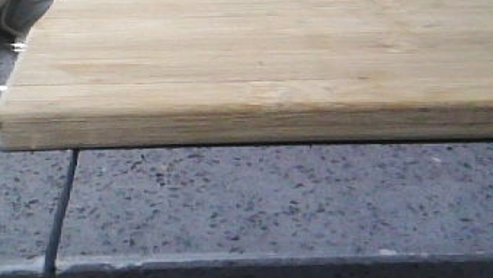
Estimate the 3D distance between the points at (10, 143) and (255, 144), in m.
0.087
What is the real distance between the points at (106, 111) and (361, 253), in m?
0.100
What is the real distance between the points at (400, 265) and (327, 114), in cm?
6.3
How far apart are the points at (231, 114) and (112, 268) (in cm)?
7.3
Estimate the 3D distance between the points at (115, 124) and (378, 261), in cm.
10.1
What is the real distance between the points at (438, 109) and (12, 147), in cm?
15.3
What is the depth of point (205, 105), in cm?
25.7
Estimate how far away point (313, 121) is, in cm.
25.6
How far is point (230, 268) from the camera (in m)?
0.207
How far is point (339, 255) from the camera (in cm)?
20.9
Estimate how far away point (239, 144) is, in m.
0.259
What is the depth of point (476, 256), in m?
0.210
